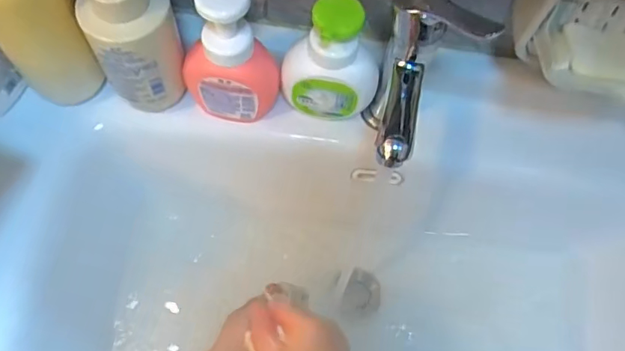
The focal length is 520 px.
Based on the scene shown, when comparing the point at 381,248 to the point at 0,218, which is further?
the point at 381,248

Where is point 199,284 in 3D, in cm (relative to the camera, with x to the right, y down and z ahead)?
(-13.1, 12.6, 59.7)

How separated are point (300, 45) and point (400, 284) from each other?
12.28 inches

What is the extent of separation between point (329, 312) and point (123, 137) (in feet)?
0.983

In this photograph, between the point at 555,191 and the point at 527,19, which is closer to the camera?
the point at 527,19

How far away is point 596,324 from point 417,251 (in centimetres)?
20.3

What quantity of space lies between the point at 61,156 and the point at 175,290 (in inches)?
7.56

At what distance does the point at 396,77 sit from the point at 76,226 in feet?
1.190

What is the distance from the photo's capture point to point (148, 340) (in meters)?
0.569

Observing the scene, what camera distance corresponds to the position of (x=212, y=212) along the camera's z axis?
60.6cm

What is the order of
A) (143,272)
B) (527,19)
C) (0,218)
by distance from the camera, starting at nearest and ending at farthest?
(527,19) → (0,218) → (143,272)

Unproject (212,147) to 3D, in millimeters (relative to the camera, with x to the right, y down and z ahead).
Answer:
(-116, -32, 598)

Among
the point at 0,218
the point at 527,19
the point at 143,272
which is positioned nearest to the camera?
the point at 527,19

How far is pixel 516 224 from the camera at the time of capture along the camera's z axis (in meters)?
0.619

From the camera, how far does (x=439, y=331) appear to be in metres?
0.617

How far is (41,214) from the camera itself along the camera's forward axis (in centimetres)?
52.1

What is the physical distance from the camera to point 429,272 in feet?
2.079

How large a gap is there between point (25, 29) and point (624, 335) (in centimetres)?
64.6

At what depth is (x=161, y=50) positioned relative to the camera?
460 millimetres

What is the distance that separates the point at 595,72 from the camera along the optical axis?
42.7 centimetres

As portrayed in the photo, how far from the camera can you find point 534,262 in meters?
0.611

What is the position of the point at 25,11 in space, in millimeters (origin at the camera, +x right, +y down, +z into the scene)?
(-229, -131, 409)

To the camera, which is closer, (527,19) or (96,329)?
(527,19)
